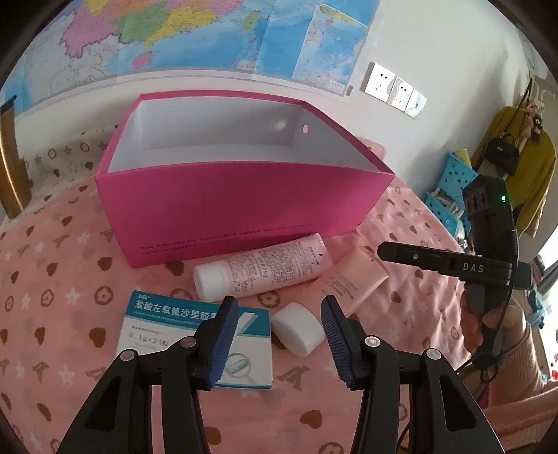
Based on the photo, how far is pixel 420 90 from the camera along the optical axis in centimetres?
38.9

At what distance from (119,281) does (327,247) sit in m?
0.23

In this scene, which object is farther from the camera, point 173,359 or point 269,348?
point 269,348

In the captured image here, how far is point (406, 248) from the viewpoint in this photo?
17.5cm

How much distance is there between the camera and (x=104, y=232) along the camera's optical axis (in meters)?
0.18

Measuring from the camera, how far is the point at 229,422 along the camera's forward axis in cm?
11.3

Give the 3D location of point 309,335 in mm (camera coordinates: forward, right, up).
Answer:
(150, 22, -67)

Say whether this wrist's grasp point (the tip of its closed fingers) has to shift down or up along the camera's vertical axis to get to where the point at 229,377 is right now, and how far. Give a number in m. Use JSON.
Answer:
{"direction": "down", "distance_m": 0.055}

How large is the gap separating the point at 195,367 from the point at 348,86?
52.0cm

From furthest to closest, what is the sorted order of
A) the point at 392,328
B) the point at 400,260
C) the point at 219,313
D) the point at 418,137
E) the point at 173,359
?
the point at 418,137 → the point at 392,328 → the point at 400,260 → the point at 219,313 → the point at 173,359

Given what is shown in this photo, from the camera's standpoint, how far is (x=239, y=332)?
150mm

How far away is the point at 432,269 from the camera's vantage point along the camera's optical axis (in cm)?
15.3

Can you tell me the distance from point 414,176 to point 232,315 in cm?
84.1

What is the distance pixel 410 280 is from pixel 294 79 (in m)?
0.40

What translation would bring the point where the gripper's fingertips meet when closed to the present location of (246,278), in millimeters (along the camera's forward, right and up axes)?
(43, -27, 7)

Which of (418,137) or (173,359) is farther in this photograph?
(418,137)

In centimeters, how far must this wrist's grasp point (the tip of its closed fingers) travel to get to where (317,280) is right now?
7.7

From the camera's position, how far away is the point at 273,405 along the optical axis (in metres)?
0.13

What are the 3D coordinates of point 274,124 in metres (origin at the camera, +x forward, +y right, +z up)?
(0.356, -0.009, 0.226)

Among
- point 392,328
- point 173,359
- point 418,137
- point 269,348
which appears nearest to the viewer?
point 173,359

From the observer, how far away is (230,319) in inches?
3.97

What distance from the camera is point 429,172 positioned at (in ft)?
2.28

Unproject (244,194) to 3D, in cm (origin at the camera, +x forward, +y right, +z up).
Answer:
(16.2, -2.8, 3.9)

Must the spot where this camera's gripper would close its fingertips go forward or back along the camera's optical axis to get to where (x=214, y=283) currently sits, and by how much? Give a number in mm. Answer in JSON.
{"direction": "forward", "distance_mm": 29}

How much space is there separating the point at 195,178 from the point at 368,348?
13.9 centimetres

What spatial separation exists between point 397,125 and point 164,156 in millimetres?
587

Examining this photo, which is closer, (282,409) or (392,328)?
(282,409)
